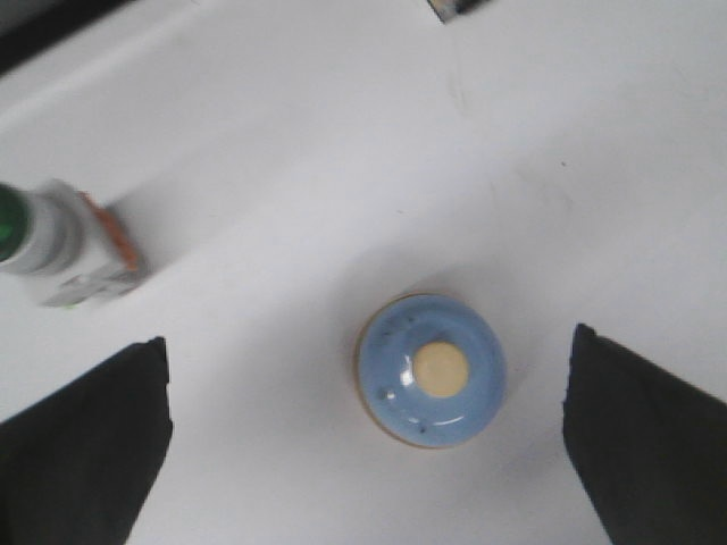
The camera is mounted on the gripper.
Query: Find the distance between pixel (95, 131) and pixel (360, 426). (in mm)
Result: Roughly 177 mm
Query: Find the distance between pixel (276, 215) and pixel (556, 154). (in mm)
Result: Roughly 130 mm
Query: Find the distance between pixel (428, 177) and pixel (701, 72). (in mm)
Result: Roughly 139 mm
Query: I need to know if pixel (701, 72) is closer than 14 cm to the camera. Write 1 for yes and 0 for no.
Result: 0
